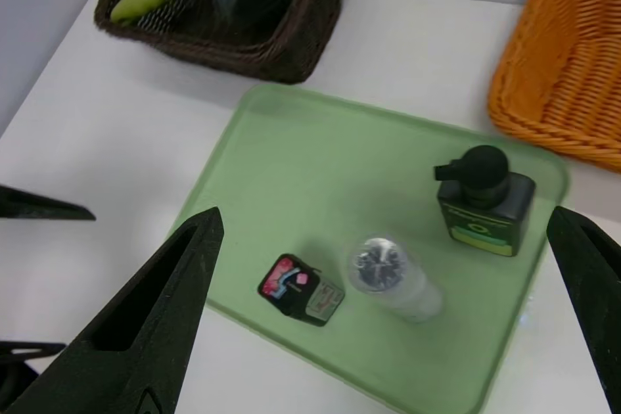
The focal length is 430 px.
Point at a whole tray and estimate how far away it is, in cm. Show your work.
Position in the image: (330, 171)
Edges: (310, 361), (408, 115)
Apparent size = sqrt((408 - 310)^2 + (361 - 115)^2) = 265 px
Physical size: about 27.0 cm
Depth = focal length * physical size / apparent size = 430 * 27.0 / 265 = 43.8 cm
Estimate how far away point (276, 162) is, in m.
0.49
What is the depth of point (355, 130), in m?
0.47
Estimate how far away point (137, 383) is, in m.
0.07
